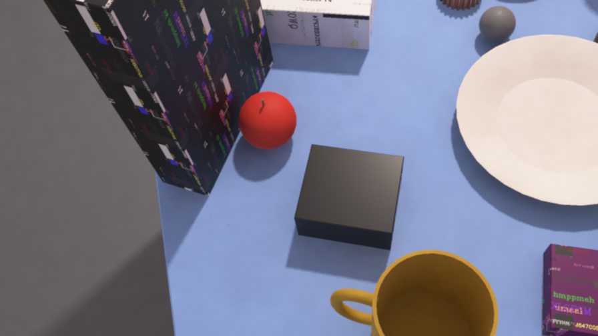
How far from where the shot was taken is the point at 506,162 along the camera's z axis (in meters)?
0.602

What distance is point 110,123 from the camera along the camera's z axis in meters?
1.833

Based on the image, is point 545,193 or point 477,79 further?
point 477,79

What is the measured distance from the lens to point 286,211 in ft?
2.008

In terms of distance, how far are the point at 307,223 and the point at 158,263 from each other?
112.0 cm

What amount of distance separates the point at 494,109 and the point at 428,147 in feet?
0.276

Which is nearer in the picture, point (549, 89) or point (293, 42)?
point (549, 89)

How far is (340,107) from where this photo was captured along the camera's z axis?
666 mm

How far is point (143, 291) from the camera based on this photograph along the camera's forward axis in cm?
156.4

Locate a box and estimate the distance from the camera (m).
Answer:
(350, 196), 0.564 m

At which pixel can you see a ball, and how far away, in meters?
[497, 23], 0.656 meters

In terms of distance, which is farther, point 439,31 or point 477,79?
point 439,31

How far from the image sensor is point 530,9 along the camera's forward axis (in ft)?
2.315

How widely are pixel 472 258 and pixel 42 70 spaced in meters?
1.766

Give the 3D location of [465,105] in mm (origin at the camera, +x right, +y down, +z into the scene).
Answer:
(175, -66, 628)

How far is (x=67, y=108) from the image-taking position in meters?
1.876

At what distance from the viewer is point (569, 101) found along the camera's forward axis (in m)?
0.636

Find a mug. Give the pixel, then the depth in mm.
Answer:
(425,299), 551 mm

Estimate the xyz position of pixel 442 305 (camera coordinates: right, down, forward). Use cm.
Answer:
(13.2, 12.6, 54.7)

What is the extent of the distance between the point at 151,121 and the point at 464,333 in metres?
0.333
